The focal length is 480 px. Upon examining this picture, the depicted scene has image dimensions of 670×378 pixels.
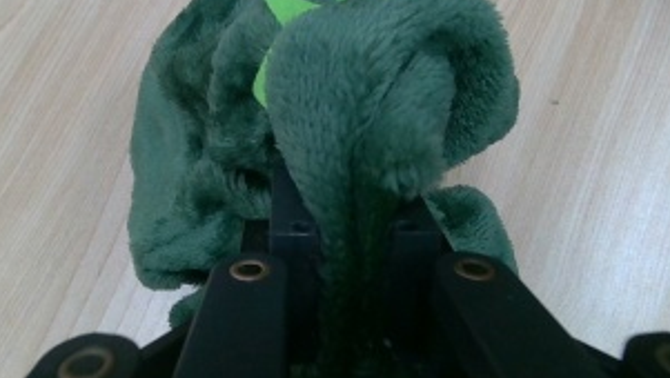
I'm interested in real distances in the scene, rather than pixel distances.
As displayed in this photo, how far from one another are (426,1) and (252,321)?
2.18 inches

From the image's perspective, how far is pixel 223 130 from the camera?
0.332 feet

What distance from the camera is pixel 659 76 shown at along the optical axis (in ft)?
0.79

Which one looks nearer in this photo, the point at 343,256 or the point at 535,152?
the point at 343,256

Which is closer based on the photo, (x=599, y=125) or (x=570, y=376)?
(x=570, y=376)

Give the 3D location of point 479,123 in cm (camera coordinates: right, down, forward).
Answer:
(2.9, -1.3, 10.0)

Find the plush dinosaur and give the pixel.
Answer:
[370,76]

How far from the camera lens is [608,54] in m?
0.24

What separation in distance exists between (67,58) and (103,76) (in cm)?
2.2

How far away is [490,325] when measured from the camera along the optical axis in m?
0.07

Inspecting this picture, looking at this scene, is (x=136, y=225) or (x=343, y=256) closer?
(x=343, y=256)

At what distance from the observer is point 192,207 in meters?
0.12

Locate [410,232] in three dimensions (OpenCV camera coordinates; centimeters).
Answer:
(1.2, 0.7, 8.1)

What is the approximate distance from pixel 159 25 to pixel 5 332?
0.545ft

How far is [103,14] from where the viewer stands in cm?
23.2

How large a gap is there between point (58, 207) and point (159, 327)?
0.250 feet

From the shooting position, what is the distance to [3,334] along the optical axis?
213 mm

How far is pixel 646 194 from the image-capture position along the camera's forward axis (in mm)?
235
